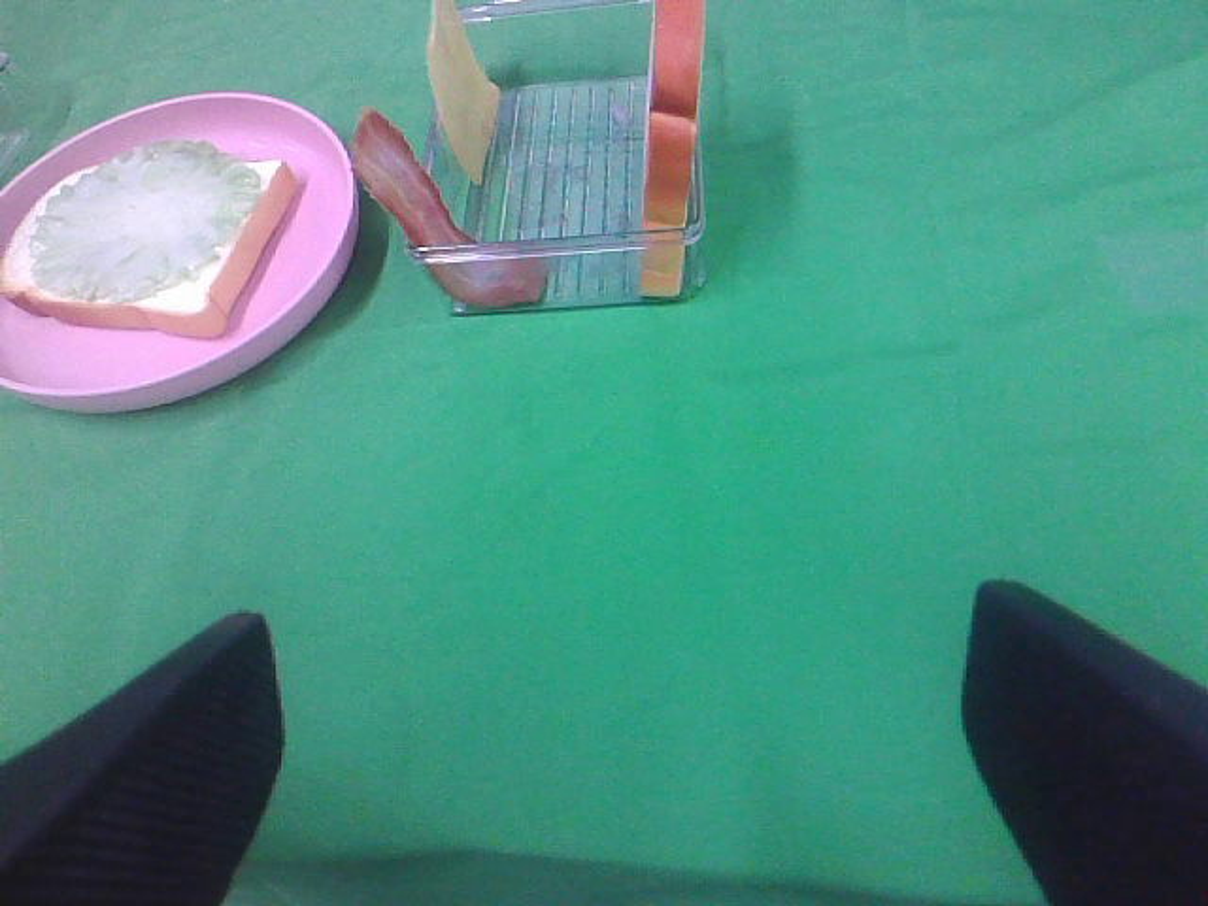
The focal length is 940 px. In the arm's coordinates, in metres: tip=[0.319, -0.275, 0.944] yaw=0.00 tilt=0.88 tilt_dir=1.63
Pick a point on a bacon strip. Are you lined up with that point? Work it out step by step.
Bacon strip: pixel (387, 168)
Where the gripper would land if it went straight down: (633, 841)
Error right in the image ≈ -0.097 m
Error up in the image ≈ 0.256 m
Image right, in the arm's axes = (cos(yaw), sin(yaw)) = (cos(0.00), sin(0.00)) = (1.000, 0.000)
Image up, in the arm's axes = (-sin(yaw), cos(yaw)) = (0.000, 1.000)
Move = error right × image right + error up × image up = -0.097 × (1.000, 0.000) + 0.256 × (0.000, 1.000) = (-0.097, 0.256) m
Target = tip + move = (0.319, -0.275) + (-0.097, 0.256) = (0.222, -0.019) m
Length of the move = √((-0.097)² + 0.256²) = 0.274 m
Lined up (within 0.02 m)? 0.274 ≥ 0.02, so no
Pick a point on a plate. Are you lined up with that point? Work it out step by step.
Plate: pixel (82, 369)
Where the gripper would land if it went straight down: (633, 841)
Error right in the image ≈ -0.254 m
Error up in the image ≈ 0.209 m
Image right, in the arm's axes = (cos(yaw), sin(yaw)) = (cos(0.00), sin(0.00)) = (1.000, 0.000)
Image up, in the arm's axes = (-sin(yaw), cos(yaw)) = (0.000, 1.000)
Move = error right × image right + error up × image up = -0.254 × (1.000, 0.000) + 0.209 × (0.000, 1.000) = (-0.254, 0.209) m
Target = tip + move = (0.319, -0.275) + (-0.254, 0.209) = (0.065, -0.066) m
Length of the move = √((-0.254)² + 0.209²) = 0.329 m
Lined up (within 0.02 m)? 0.329 ≥ 0.02, so no
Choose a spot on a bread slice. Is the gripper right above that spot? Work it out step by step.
Bread slice: pixel (195, 306)
Where the gripper would land if it went straight down: (633, 841)
Error right in the image ≈ -0.196 m
Error up in the image ≈ 0.228 m
Image right, in the arm's axes = (cos(yaw), sin(yaw)) = (cos(0.00), sin(0.00)) = (1.000, 0.000)
Image up, in the arm's axes = (-sin(yaw), cos(yaw)) = (0.000, 1.000)
Move = error right × image right + error up × image up = -0.196 × (1.000, 0.000) + 0.228 × (0.000, 1.000) = (-0.196, 0.228) m
Target = tip + move = (0.319, -0.275) + (-0.196, 0.228) = (0.123, -0.047) m
Length of the move = √((-0.196)² + 0.228²) = 0.301 m
Lined up (within 0.02 m)? 0.301 ≥ 0.02, so no
